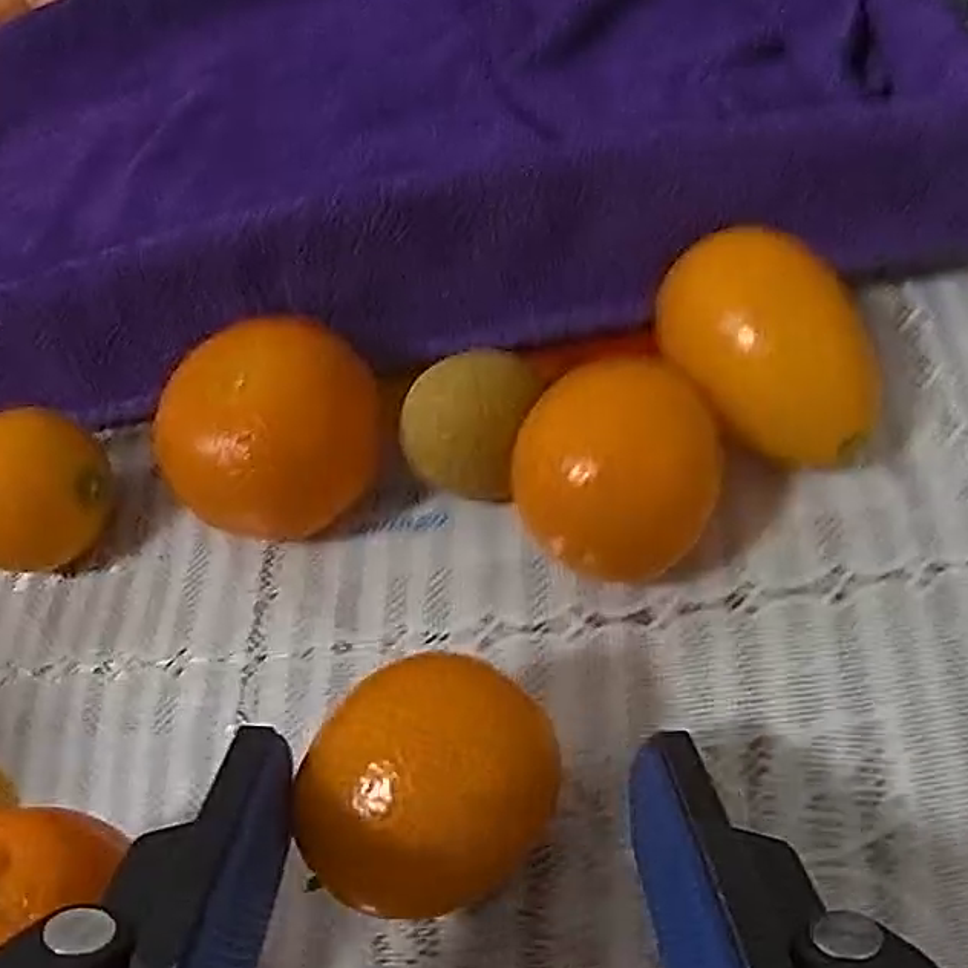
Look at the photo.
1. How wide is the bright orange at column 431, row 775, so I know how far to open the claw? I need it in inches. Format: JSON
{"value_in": 1.1}
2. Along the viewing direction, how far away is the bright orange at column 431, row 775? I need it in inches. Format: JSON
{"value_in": 4.0}
